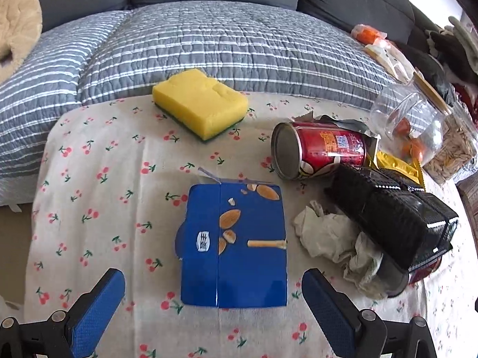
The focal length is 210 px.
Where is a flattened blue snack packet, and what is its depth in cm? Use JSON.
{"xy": [234, 246], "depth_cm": 13.6}
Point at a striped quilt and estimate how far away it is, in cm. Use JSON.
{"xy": [186, 42], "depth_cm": 21.9}
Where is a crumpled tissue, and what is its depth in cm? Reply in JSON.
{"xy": [332, 239], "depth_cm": 14.2}
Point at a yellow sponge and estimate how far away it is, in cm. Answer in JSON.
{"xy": [200, 103], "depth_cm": 17.7}
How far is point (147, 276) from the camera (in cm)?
14.0
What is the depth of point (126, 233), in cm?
15.2
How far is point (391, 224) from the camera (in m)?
0.099
